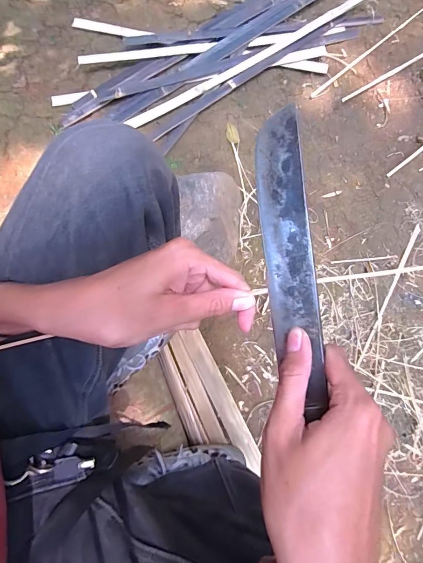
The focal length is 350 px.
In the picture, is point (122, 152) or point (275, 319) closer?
point (275, 319)

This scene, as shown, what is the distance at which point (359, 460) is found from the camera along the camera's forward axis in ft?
0.616

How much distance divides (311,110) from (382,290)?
599mm

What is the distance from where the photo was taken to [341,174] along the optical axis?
97.3 cm

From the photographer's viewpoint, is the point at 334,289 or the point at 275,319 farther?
the point at 334,289

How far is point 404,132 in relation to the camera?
96.2 centimetres

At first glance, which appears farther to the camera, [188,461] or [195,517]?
[188,461]

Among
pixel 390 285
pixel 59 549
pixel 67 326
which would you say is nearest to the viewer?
pixel 67 326

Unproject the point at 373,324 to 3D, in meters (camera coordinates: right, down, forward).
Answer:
(0.431, 0.109, 0.890)

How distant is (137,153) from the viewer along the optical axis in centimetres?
29.0

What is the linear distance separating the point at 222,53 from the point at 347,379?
1.169m

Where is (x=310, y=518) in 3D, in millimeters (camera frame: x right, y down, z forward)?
(50, 115, 183)

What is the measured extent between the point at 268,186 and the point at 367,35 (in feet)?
3.905

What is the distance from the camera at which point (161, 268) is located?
22.8 centimetres

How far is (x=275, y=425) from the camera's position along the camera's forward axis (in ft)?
0.688

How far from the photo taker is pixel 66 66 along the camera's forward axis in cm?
112.8

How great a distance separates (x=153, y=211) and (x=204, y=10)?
124.4 cm

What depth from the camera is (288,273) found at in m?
0.246

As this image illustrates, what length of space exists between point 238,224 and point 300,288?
607 mm

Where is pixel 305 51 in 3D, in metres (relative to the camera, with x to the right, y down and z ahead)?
(0.308, -0.759, 1.015)

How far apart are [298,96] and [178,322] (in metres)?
1.042

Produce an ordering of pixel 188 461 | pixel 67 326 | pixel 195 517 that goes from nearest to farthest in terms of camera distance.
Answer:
pixel 67 326
pixel 195 517
pixel 188 461

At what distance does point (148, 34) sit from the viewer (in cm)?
109.5
